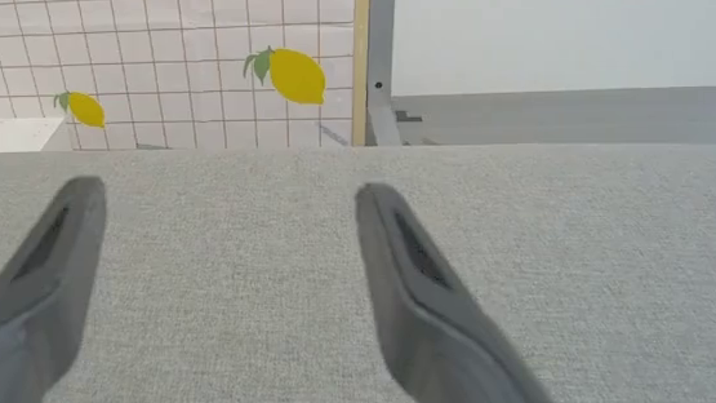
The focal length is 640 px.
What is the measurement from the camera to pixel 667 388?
0.298 metres

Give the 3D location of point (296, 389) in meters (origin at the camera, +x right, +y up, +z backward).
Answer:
(-0.026, -0.077, -0.269)

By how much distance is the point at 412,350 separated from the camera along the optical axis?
8.8 centimetres

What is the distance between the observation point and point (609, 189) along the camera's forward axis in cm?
42.6

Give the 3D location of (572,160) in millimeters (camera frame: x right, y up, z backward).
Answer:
(135, 28, -452)

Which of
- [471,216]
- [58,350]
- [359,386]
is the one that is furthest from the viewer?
[471,216]

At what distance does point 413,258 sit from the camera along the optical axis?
9.7cm

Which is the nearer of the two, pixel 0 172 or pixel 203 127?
pixel 0 172

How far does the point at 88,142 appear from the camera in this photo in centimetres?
94.8

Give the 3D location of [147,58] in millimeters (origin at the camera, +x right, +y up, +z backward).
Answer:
(-304, 208, -879)

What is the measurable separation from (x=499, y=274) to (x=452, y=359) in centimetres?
26.8

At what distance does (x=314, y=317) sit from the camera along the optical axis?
11.95 inches

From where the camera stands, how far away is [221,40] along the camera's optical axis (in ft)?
2.856

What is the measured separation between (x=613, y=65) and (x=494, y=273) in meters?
0.890

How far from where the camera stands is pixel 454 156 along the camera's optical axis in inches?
17.64

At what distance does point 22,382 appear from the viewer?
2.75 inches

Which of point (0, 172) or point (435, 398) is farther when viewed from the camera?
point (0, 172)

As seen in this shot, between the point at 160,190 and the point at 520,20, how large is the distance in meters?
0.828

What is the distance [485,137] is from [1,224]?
951 mm

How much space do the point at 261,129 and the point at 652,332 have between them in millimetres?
711

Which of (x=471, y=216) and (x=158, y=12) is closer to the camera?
(x=471, y=216)

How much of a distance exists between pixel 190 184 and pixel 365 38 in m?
0.548

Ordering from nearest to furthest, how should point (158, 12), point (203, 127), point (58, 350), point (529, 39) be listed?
1. point (58, 350)
2. point (158, 12)
3. point (203, 127)
4. point (529, 39)
